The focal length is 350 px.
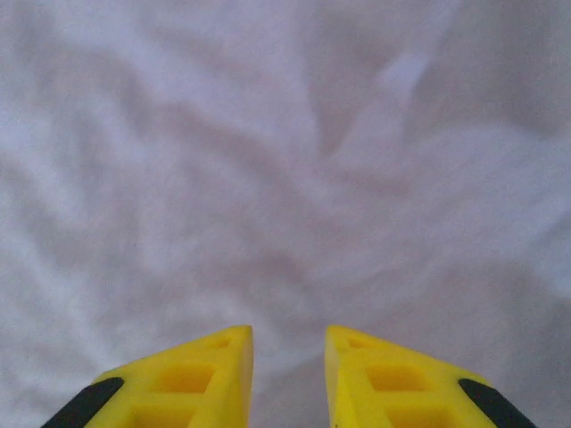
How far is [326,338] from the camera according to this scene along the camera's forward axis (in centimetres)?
8.7

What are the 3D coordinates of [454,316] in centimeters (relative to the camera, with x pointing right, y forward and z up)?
(5.5, 11.4, -3.5)

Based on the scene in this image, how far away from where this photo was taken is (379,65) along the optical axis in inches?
4.09

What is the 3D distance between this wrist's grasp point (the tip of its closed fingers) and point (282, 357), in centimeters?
2.9

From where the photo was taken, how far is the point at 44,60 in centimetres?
10.7

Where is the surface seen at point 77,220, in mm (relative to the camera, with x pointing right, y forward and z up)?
(-70, 114, -3)

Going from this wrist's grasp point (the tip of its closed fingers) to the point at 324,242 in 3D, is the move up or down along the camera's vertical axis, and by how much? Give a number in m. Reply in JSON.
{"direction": "up", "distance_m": 0.025}

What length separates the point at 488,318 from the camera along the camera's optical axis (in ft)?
0.374

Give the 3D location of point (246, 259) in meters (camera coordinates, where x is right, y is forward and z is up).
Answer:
(-0.014, 0.114, -0.016)

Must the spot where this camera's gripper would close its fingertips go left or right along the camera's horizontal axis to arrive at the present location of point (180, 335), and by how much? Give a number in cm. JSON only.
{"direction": "left", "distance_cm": 3.7}

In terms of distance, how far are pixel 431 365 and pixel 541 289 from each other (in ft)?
0.225

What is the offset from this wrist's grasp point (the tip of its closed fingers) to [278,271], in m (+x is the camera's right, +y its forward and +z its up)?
(-0.004, 0.021, 0.015)

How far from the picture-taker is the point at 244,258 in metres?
0.114

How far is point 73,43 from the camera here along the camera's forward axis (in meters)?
0.106

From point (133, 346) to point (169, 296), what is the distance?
23 mm

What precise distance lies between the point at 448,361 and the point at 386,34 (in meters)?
0.107

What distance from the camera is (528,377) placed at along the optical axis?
0.381 ft

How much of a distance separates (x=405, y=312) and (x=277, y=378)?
0.161 ft

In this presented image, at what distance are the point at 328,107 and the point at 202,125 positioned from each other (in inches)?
1.54

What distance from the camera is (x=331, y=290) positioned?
11.4 centimetres

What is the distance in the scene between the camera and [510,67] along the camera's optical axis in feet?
0.337

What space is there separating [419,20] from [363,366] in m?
0.096
